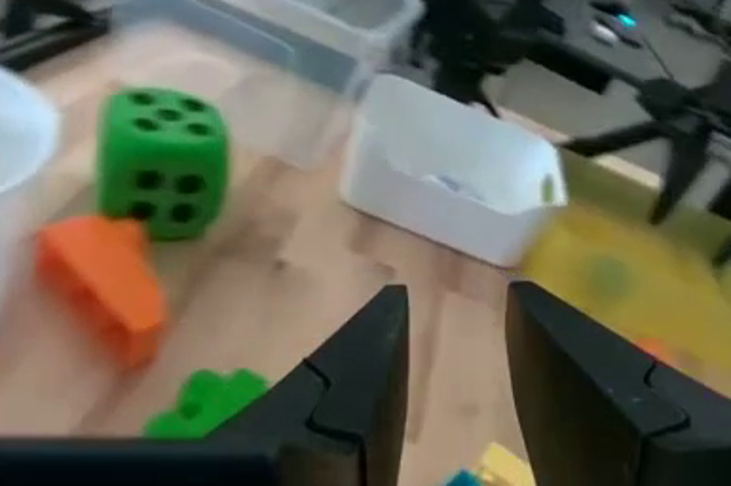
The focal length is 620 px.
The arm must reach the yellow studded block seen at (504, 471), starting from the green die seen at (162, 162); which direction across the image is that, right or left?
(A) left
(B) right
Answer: (B)
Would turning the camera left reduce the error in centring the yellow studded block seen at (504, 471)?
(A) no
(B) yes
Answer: (A)
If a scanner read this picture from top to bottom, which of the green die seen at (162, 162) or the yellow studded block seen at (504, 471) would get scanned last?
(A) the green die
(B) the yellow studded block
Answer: (B)
